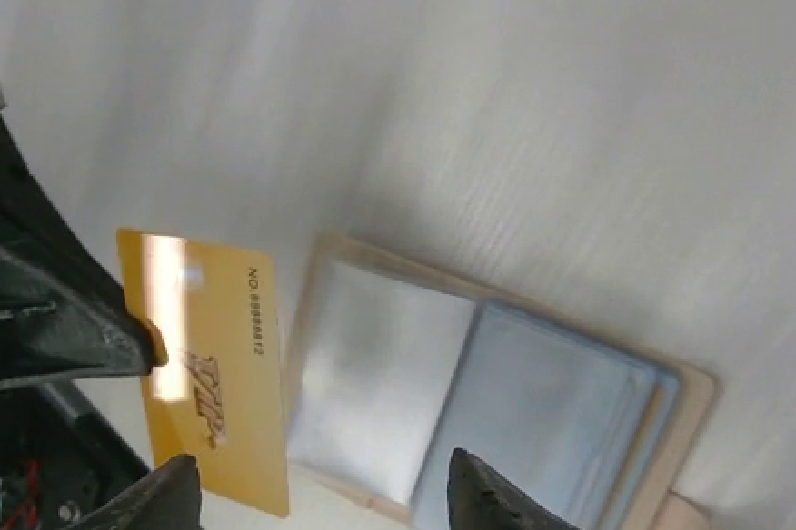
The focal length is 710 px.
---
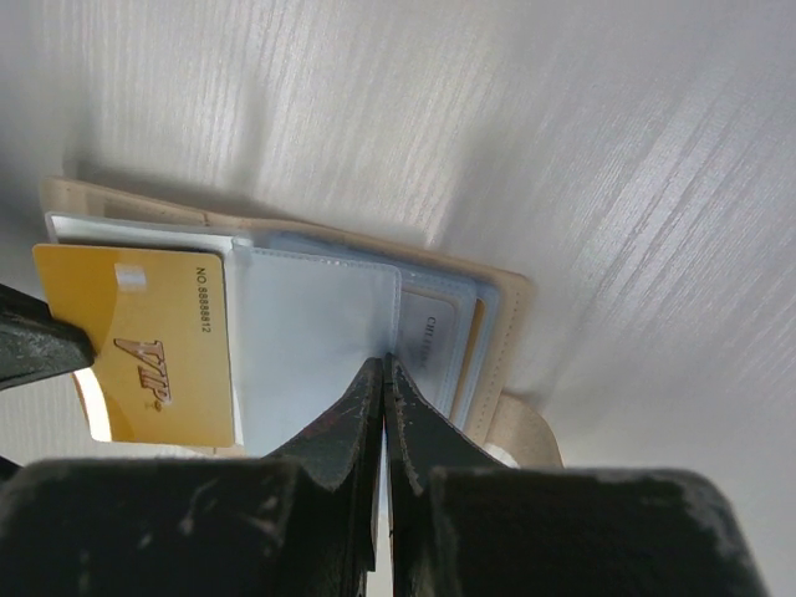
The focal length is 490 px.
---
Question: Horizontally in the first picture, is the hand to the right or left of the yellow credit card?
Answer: right

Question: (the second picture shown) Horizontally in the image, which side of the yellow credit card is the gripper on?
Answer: right

